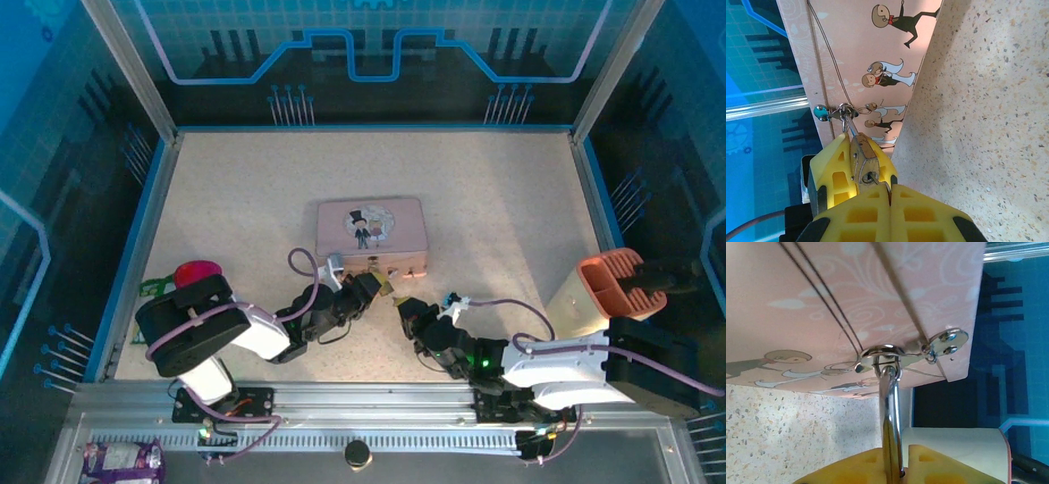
What's the distance from my viewpoint to pixel <1021, 386>? Measure in centimeters. 63.0
What's the distance from my viewpoint to the hasp near <881, 353>? Measure in centimeters. 7.2
What's the distance from my viewpoint to the silver shackle near <890, 402>? Measure in centimeters. 6.7
